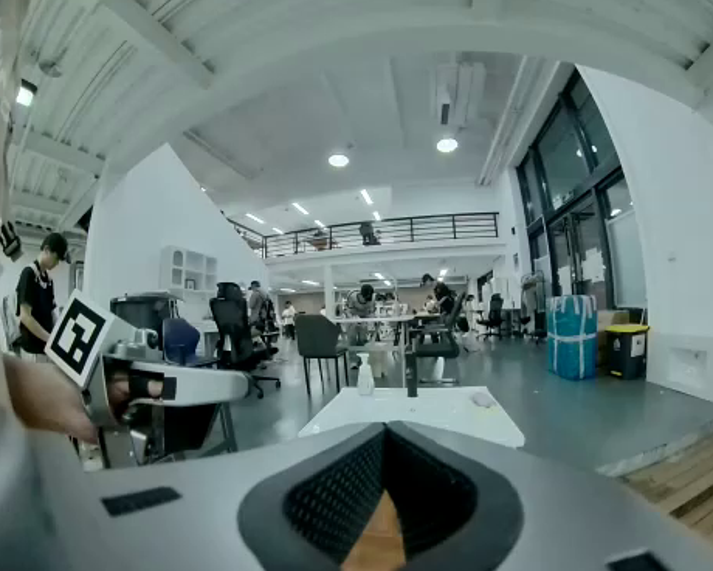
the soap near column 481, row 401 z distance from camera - 658 millimetres.
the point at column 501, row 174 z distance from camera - 5616 millimetres.
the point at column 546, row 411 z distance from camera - 1298 millimetres.
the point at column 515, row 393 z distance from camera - 1770 millimetres.
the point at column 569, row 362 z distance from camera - 1798 millimetres.
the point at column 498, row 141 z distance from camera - 4690 millimetres.
